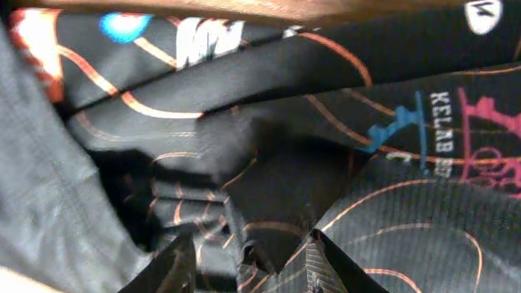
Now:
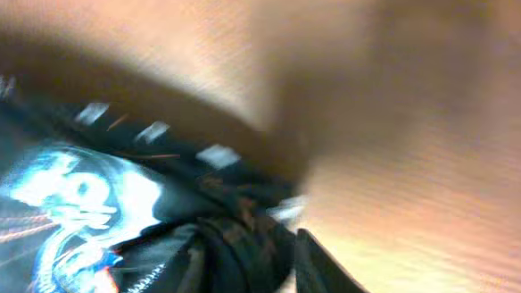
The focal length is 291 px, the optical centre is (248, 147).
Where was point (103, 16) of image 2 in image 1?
out of view
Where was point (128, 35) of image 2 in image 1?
out of view
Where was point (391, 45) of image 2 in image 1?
out of view
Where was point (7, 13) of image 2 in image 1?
out of view
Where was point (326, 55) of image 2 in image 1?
out of view
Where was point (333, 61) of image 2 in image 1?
out of view
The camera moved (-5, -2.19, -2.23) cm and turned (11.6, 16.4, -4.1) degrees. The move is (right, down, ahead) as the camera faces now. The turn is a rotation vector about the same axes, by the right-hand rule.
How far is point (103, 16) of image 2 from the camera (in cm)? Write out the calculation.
Same point in image 1: out of view, so can't triangulate
Estimated depth ≈ 11.6 cm
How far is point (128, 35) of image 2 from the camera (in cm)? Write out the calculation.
Same point in image 1: out of view, so can't triangulate
Estimated depth ≈ 11.7 cm
